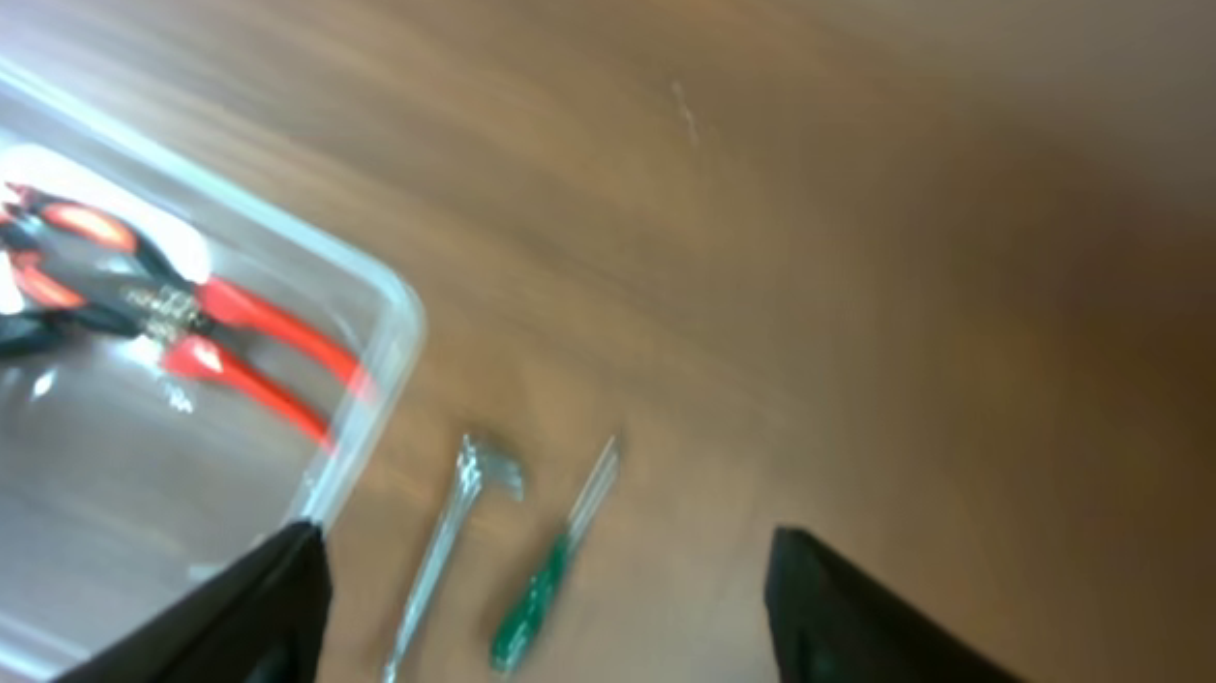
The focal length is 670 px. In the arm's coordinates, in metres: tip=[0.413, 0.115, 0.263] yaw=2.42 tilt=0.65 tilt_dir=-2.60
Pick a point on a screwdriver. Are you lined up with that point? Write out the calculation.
Screwdriver: at (528, 611)
Going straight down, the gripper lands at: (430, 466)
Gap right in the picture ≈ 0.053 m
Gap up in the picture ≈ -0.074 m
Picture right, in the arm's axes = (cos(yaw), sin(yaw)) = (cos(2.42), sin(2.42)) = (-0.751, 0.661)
Picture up, in the arm's axes = (-sin(yaw), cos(yaw)) = (-0.661, -0.751)
Move = gap right × picture right + gap up × picture up = 0.053 × (-0.751, 0.661) + (-0.074) × (-0.661, -0.751) = (0.009, 0.091) m
New position = tip + move = (0.413, 0.115) + (0.009, 0.091) = (0.422, 0.206) m
Distance to move = √(0.009² + 0.091²) = 0.091 m
Lined up (within 0.02 m)? 0.091 ≥ 0.02, so no
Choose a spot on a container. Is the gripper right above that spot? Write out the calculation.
Container: at (96, 474)
Going straight down, the gripper lands at: (430, 466)
Gap right in the picture ≈ -0.163 m
Gap up in the picture ≈ -0.004 m
Picture right, in the arm's axes = (cos(yaw), sin(yaw)) = (cos(2.42), sin(2.42)) = (-0.751, 0.661)
Picture up, in the arm's axes = (-sin(yaw), cos(yaw)) = (-0.661, -0.751)
Move = gap right × picture right + gap up × picture up = -0.163 × (-0.751, 0.661) + (-0.004) × (-0.661, -0.751) = (0.125, -0.105) m
New position = tip + move = (0.413, 0.115) + (0.125, -0.105) = (0.538, 0.010) m
Distance to move = √(0.125² + (-0.105)²) = 0.163 m
Lined up (within 0.02 m)? 0.163 ≥ 0.02, so no
